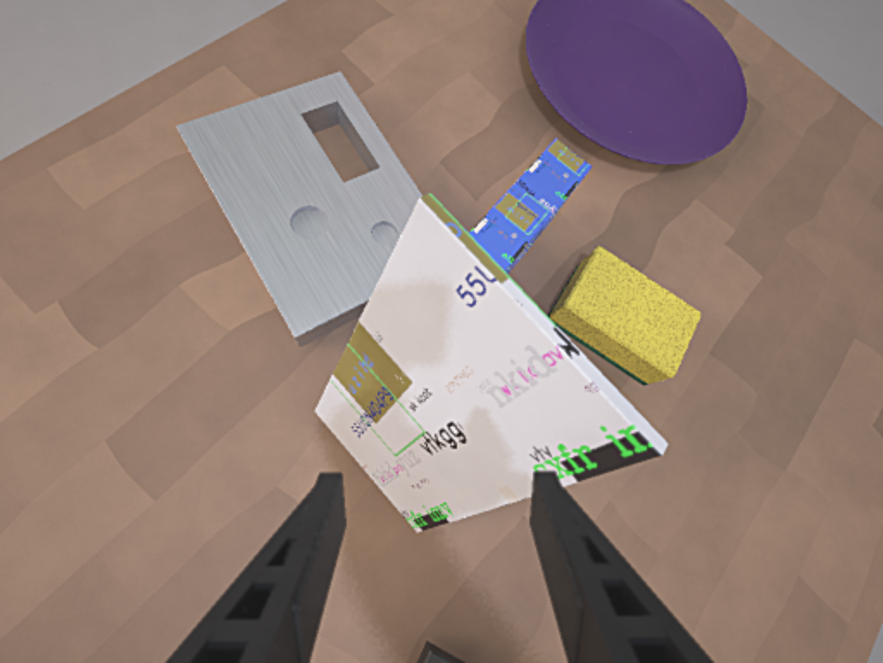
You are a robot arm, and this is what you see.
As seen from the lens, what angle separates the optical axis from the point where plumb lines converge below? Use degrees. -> 19
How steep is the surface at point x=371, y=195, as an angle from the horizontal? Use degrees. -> 0
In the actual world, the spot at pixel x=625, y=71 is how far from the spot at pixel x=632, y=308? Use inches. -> 11
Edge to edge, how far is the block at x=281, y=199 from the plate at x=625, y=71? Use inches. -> 6
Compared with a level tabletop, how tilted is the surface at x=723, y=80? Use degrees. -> 30
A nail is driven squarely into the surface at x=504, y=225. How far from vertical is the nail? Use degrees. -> 0
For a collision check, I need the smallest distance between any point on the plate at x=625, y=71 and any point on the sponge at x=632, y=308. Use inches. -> 4
